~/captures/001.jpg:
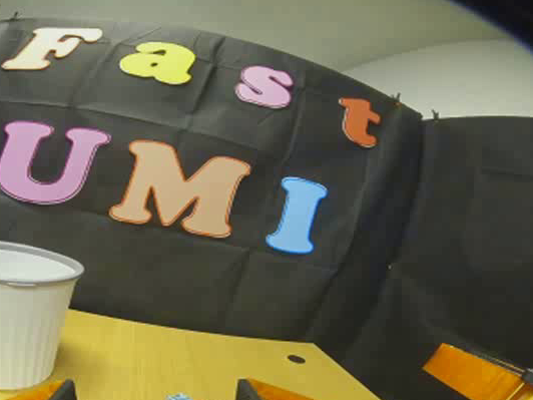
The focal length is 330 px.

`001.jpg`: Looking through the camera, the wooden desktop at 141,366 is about 45 cm away.
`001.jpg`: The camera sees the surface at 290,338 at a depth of 79 cm.
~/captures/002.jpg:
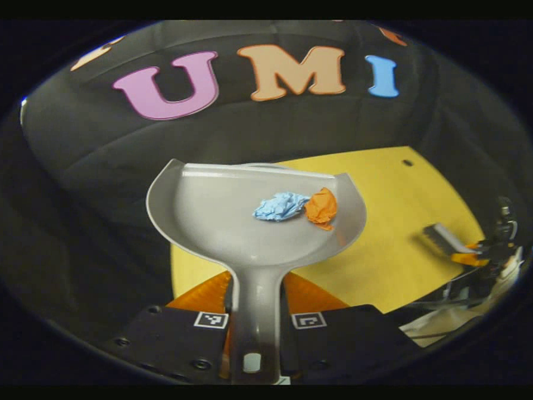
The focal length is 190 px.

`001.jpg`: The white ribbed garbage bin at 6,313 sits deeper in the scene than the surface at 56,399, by 16 cm.
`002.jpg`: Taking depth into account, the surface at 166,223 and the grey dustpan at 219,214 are 5 cm apart.
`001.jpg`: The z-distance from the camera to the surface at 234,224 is 78 cm.
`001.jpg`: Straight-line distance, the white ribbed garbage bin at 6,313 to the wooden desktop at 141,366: 30 cm.
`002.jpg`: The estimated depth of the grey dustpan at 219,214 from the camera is 18 cm.
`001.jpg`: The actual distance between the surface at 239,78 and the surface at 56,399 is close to 90 cm.
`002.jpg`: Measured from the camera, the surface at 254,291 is 11 cm away.
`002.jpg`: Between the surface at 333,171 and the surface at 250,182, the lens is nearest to the surface at 250,182.
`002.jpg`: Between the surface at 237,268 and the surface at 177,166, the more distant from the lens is the surface at 177,166.
